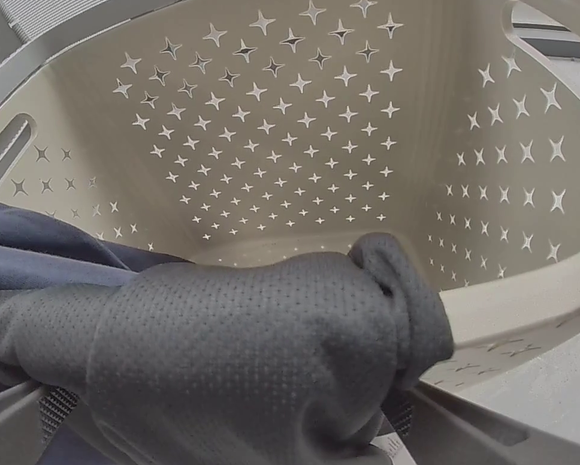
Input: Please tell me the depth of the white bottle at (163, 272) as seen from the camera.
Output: I can't answer that: there isn't a white bottle in the photo.
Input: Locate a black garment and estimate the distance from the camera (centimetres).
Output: (230, 356), 5.0 cm
